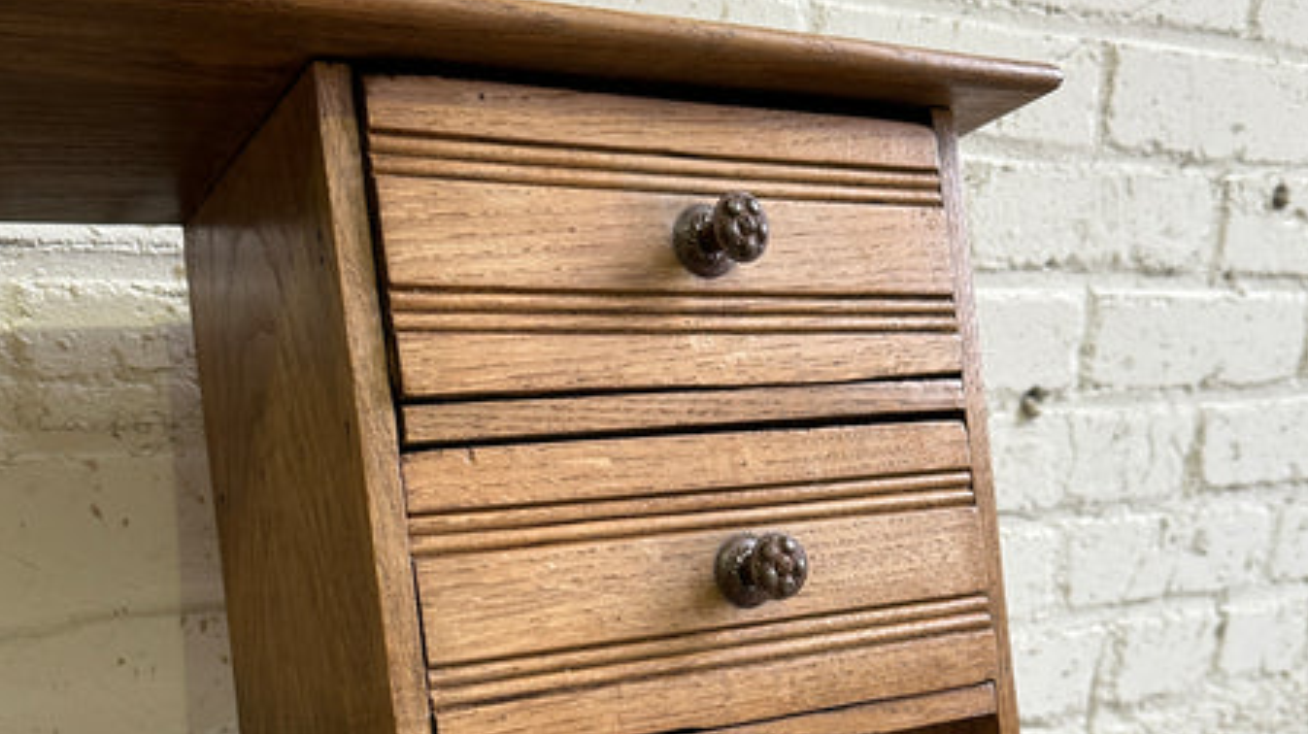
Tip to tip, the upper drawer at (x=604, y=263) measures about 17 centimetres.
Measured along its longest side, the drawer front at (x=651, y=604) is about 17 centimetres.
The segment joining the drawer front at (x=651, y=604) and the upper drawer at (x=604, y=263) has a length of 10 centimetres.
